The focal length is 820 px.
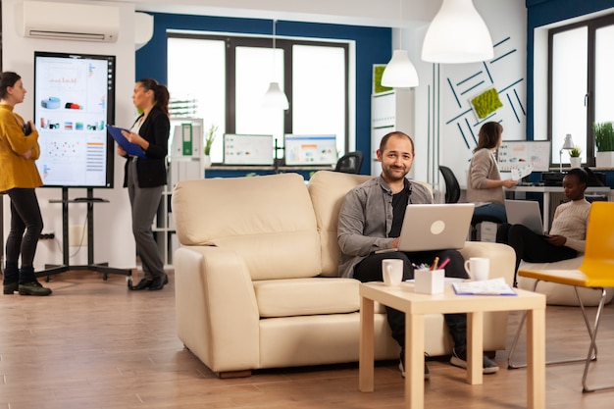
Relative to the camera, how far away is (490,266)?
12.2 feet

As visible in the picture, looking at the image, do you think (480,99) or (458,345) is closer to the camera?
(458,345)

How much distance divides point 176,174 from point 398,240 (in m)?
4.20

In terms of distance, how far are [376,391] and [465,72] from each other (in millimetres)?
6100

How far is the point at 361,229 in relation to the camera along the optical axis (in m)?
3.83

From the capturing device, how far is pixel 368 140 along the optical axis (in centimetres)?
996

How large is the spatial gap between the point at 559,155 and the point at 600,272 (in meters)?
5.48

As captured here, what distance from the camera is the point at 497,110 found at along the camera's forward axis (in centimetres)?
890

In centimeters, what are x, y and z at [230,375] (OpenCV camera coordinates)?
(-32, 72, 343)

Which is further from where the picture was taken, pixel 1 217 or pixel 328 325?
pixel 1 217

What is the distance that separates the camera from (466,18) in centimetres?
388

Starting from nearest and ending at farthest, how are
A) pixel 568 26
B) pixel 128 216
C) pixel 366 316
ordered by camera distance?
pixel 366 316, pixel 128 216, pixel 568 26

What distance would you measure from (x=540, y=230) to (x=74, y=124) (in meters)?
3.62

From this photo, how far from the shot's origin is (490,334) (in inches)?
148

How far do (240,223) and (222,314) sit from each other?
0.71 metres

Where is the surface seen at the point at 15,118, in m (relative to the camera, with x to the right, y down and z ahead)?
(-2.02, -0.60, 5.65)

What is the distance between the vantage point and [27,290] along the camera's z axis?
5.84 meters

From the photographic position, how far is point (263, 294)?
3.47m

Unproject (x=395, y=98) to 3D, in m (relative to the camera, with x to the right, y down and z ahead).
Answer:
(0.99, -1.18, 9.09)

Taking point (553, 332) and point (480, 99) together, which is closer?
point (553, 332)

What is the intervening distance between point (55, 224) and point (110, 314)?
1964mm

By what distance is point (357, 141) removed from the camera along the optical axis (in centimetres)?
992

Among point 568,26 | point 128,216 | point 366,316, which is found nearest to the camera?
point 366,316
